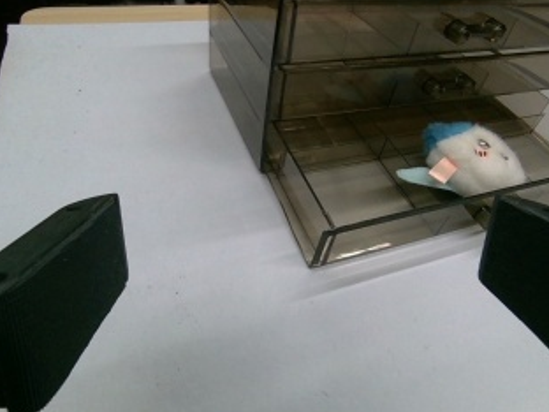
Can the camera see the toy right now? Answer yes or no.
Yes
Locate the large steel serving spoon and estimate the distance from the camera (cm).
This photo doesn't show any large steel serving spoon.
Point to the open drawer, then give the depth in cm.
column 345, row 194, 23 centimeters
